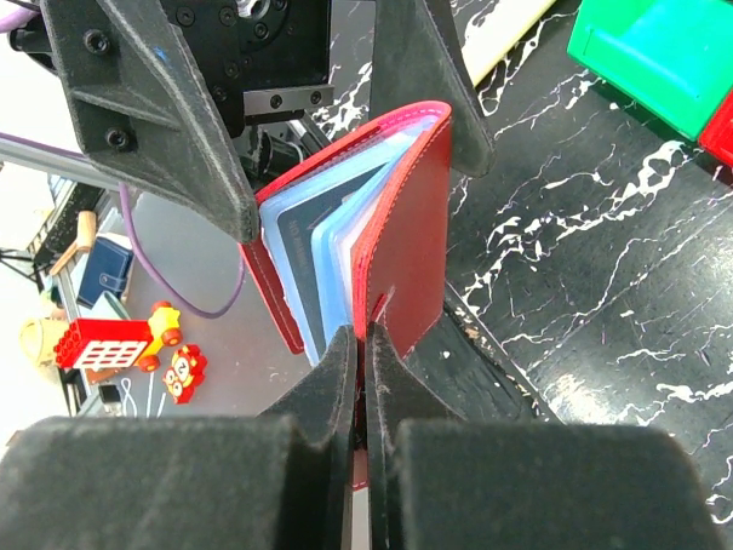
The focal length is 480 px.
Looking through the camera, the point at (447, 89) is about 175 millimeters away.
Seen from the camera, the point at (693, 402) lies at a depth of 317 millimeters.
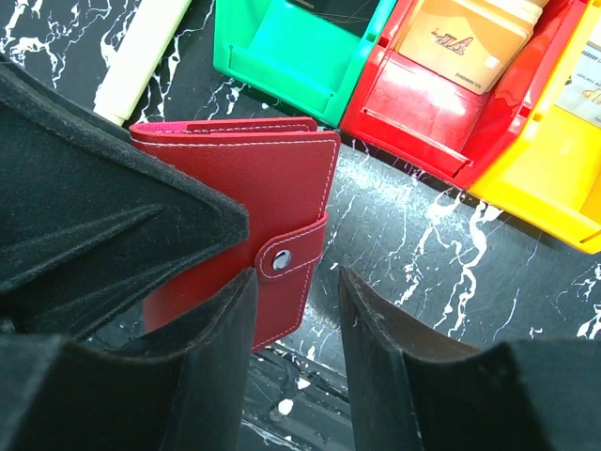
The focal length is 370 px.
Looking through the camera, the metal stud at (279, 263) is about 153 millimeters away.
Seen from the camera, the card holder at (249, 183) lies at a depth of 128 millimeters.
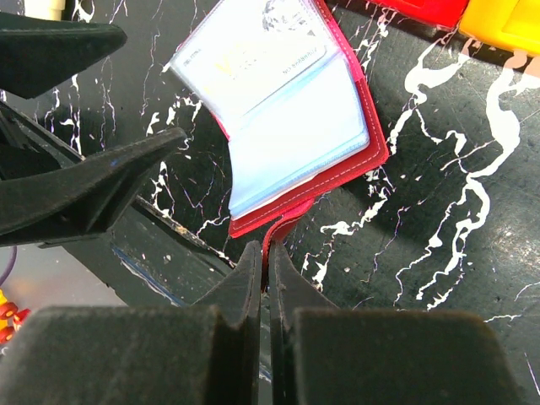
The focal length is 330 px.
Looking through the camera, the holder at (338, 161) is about 160 millimeters away.
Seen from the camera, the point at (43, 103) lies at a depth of 347 millimeters.
